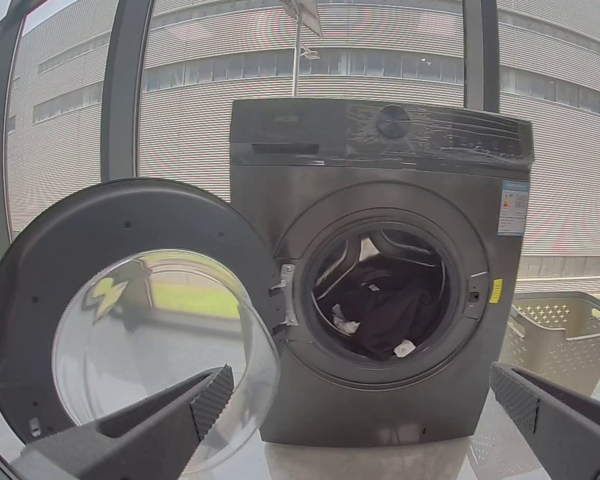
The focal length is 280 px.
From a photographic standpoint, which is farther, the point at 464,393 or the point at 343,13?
the point at 343,13

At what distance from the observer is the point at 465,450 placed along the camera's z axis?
1.802 ft

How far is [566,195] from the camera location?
0.801 metres

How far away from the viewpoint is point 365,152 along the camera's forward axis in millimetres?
447

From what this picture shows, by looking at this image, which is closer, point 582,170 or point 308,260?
point 308,260

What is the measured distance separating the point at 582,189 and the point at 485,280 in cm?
92.3

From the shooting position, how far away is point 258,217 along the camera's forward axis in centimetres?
51.3

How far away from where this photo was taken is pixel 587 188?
77.2 centimetres

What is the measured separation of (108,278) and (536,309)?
3.636 ft

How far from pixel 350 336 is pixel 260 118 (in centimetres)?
49.7

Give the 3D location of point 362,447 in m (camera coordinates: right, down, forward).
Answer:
(0.140, 0.553, 0.618)

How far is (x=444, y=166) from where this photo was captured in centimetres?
43.1

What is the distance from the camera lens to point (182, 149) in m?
1.144

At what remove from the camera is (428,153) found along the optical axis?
0.429 meters

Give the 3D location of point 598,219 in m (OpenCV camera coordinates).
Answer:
(1.317, -0.083, 0.784)

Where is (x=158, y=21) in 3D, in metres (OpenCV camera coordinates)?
(-0.723, -1.008, 1.049)

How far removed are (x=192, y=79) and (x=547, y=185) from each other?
1.556 metres

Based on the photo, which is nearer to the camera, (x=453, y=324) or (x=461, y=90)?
(x=453, y=324)

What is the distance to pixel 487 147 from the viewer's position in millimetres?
407

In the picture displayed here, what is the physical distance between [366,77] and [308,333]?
35.98 inches

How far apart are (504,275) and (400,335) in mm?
254
